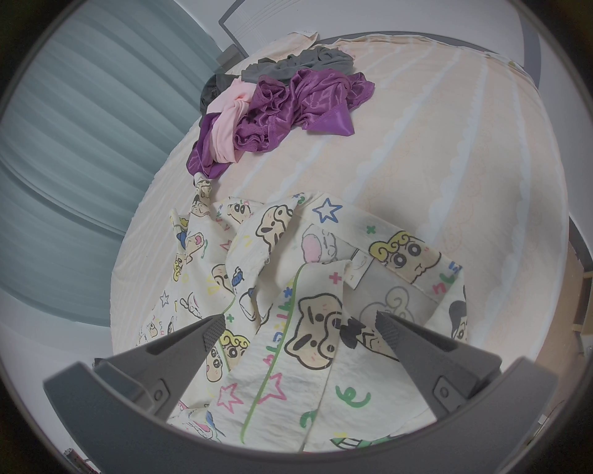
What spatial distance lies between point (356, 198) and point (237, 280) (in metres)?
0.132

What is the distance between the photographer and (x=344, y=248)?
0.417ft

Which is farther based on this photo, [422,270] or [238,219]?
[238,219]

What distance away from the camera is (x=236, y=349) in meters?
0.130

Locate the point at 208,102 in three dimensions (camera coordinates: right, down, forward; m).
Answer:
(-0.268, -0.409, 0.356)

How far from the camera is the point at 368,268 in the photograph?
0.367 ft

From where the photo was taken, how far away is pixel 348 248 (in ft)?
0.412

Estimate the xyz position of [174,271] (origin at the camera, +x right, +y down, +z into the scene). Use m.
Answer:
(-0.201, 0.057, 0.224)

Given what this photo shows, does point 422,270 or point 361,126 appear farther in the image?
point 361,126

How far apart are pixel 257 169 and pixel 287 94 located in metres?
0.124

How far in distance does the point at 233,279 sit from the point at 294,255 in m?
0.062

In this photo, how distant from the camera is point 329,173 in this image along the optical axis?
0.540 feet

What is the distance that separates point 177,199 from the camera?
36.3 cm

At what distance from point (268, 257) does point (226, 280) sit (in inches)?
2.25

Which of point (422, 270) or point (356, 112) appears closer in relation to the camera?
point (422, 270)

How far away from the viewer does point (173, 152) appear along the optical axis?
0.728 meters

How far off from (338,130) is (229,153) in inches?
7.24

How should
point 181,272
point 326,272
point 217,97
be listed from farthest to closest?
point 217,97
point 181,272
point 326,272

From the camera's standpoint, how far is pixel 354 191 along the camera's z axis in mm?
143

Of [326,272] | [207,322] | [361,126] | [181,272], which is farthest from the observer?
[181,272]

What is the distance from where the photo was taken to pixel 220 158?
0.253 m

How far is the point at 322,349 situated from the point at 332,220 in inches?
4.01

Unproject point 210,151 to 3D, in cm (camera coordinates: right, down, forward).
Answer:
(-15.4, -15.4, 24.5)
